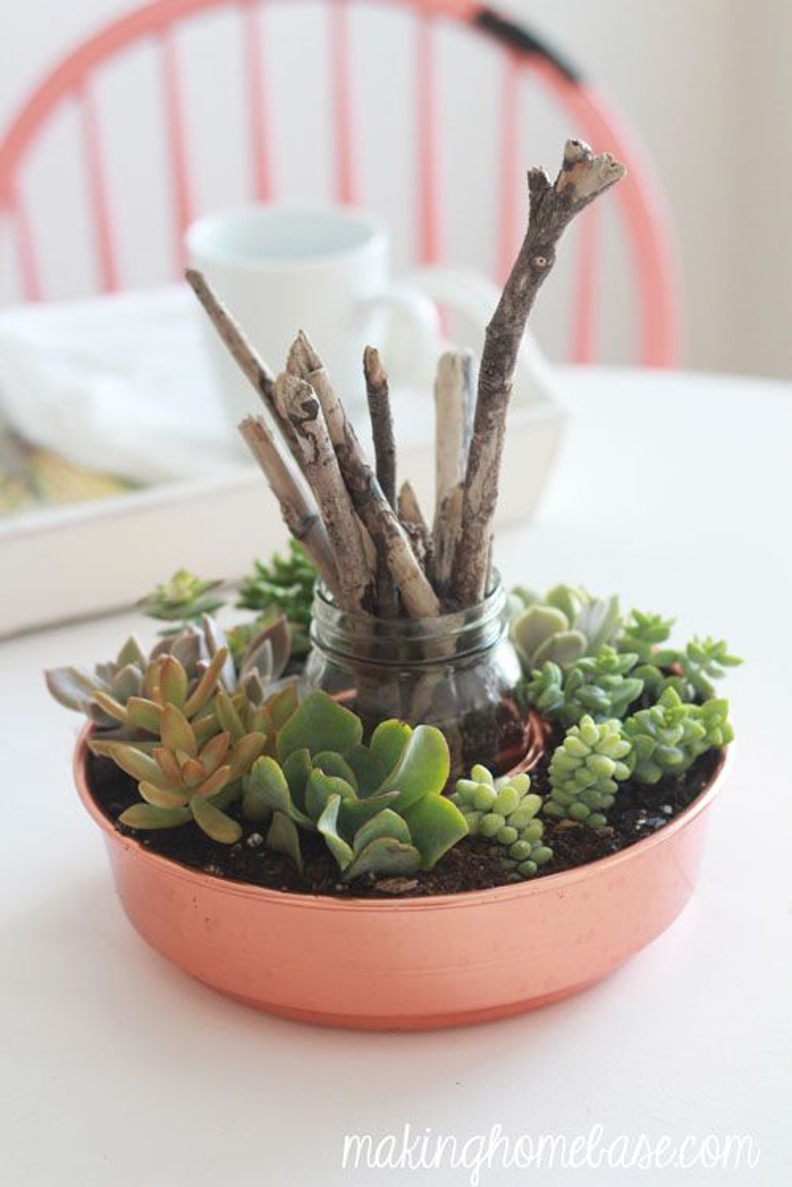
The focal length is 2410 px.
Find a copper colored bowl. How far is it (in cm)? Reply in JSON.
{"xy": [407, 932], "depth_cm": 78.3}
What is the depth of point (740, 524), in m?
1.22
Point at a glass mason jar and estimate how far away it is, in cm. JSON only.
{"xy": [426, 675], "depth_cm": 83.1}
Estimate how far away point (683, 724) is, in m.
0.83
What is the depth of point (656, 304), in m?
1.62
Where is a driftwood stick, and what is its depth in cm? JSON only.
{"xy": [509, 339], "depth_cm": 78.0}
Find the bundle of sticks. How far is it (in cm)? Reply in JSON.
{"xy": [468, 439], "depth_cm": 87.8}
